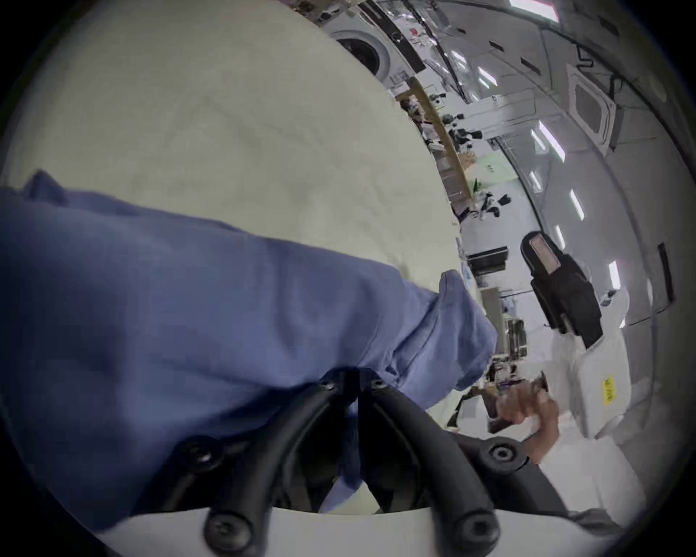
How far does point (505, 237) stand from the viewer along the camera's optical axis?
4025mm

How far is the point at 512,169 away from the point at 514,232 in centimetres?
154.4

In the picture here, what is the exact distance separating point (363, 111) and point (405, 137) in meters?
0.26

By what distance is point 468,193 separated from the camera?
185.8 cm

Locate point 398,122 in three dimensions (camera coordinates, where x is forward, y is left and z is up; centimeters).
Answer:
(45.4, -13.7, 43.1)

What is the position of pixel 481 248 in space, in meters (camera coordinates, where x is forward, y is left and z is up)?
(4.267, -3.193, 0.724)

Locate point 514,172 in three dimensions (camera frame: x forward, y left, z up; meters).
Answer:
(3.401, -3.924, 2.521)

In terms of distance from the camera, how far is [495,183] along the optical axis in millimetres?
3678

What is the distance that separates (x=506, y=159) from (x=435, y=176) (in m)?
5.29

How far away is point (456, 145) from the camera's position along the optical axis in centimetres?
175.8

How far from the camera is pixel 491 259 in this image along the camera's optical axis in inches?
179.03

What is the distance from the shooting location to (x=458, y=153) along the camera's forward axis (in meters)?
1.90

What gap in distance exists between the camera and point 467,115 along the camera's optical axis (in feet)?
13.44

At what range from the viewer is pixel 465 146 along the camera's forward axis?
10.332 ft

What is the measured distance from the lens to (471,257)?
15.006 ft
